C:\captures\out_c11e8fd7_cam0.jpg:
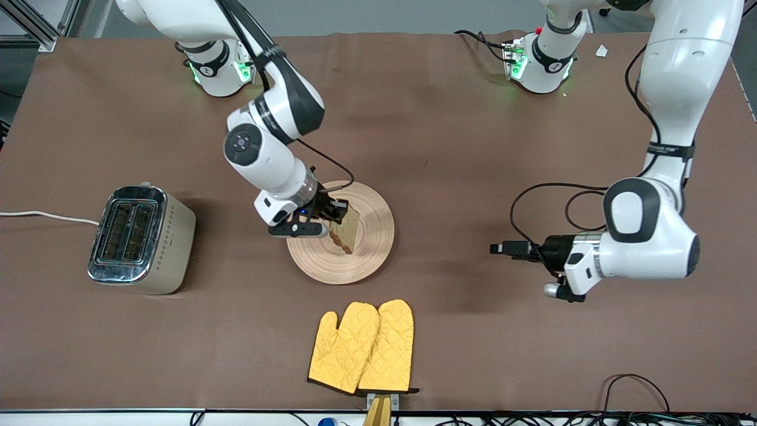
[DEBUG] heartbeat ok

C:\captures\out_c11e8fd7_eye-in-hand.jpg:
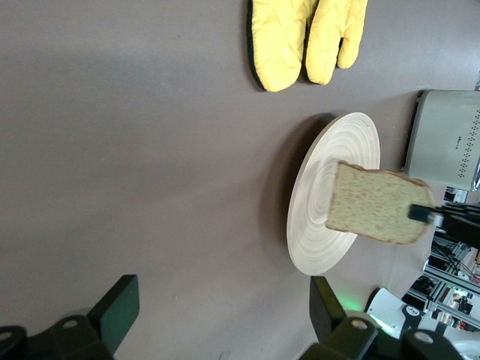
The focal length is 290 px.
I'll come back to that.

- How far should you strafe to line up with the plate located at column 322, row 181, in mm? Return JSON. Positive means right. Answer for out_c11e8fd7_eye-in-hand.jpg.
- {"right_mm": 152}
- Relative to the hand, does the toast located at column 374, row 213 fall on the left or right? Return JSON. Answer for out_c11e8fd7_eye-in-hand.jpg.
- {"estimate": "right"}
